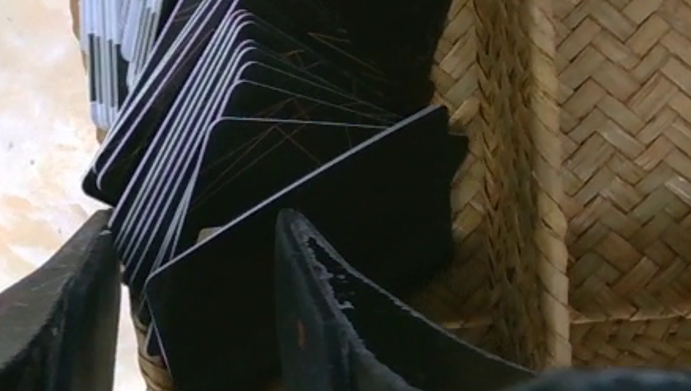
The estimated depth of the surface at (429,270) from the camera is 180 mm.
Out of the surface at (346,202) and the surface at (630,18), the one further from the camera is the surface at (630,18).
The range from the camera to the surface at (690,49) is 183 mm.
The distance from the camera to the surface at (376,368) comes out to 71 mm.
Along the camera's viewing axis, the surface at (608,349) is 202 mm out.
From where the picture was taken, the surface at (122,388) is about 219 mm away.
